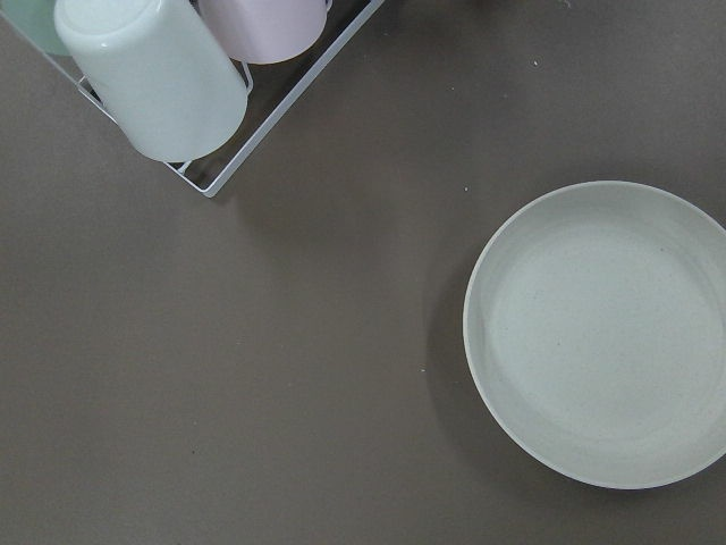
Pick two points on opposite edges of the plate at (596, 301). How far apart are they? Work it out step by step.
Physical size ≈ 19.6 cm
Opposite edges: (594, 182), (594, 484)
Size in pixels = 484 - 182 = 302 px
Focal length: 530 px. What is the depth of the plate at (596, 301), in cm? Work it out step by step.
Depth = focal length · physical size / size in pixels = 530 · 19.6 / 302 = 34.4 cm
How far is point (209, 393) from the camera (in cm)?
36.9
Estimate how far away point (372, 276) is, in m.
0.377
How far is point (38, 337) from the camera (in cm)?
37.9
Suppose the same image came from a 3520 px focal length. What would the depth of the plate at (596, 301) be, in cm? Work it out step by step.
Depth = focal length · physical size / size in pixels = 3520 · 19.6 / 302 = 228.5 cm
